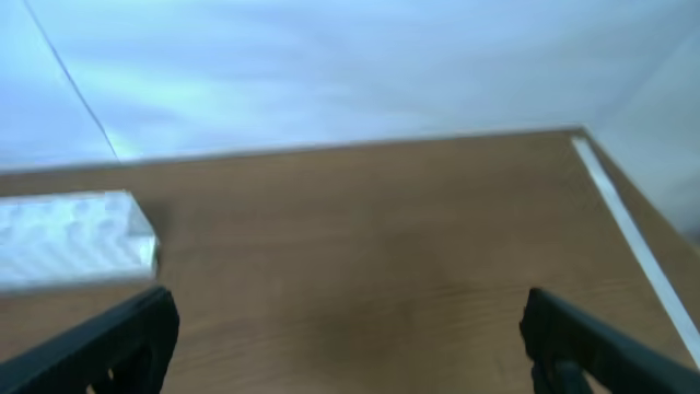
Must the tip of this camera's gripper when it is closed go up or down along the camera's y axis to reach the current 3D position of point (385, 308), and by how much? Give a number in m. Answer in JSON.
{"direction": "down", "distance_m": 0.093}

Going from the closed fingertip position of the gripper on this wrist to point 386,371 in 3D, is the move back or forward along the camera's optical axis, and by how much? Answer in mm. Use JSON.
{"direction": "forward", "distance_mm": 263}

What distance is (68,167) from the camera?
1.626ft

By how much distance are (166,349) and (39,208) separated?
35.8 centimetres

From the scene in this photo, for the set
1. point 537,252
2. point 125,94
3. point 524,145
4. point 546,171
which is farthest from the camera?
point 524,145

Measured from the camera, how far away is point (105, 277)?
393 mm

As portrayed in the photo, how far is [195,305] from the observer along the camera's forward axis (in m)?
0.388

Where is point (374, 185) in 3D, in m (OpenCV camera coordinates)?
(0.035, -0.022, 0.522)

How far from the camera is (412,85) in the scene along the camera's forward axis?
0.505 m

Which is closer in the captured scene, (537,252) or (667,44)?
(537,252)

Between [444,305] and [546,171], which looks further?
[546,171]

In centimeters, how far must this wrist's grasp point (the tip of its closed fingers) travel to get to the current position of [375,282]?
33.4

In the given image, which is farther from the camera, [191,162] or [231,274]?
[191,162]

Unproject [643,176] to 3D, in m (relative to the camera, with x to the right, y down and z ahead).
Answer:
(0.621, -0.051, 0.748)

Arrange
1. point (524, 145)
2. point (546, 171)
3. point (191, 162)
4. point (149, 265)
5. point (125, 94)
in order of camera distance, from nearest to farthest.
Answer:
1. point (149, 265)
2. point (125, 94)
3. point (191, 162)
4. point (546, 171)
5. point (524, 145)

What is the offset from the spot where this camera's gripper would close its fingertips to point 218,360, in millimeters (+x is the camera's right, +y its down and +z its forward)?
(-133, 131, 257)

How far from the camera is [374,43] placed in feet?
1.453

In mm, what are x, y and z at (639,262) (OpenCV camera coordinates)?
(387, 82, 474)

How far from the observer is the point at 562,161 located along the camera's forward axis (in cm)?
59.2

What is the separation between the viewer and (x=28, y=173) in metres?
0.483

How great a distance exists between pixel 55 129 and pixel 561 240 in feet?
2.243

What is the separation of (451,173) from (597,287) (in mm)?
241

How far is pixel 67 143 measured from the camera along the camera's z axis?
47.0 centimetres

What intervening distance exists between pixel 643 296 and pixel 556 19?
0.370m

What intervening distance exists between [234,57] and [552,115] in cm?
52.2

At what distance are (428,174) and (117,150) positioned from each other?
0.447 meters

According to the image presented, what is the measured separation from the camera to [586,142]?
632mm
